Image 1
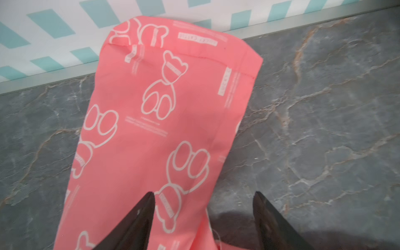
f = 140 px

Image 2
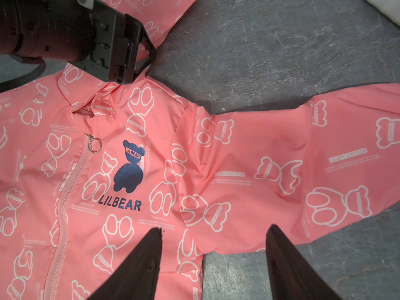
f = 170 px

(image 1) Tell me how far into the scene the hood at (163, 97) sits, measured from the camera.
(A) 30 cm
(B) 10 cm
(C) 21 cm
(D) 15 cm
(D)
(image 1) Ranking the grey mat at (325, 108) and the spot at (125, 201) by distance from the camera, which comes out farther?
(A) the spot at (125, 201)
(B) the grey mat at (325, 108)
(B)
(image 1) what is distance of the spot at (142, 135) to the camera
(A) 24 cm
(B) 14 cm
(B)
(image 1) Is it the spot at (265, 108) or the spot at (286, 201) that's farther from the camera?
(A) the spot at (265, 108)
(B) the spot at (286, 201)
(A)
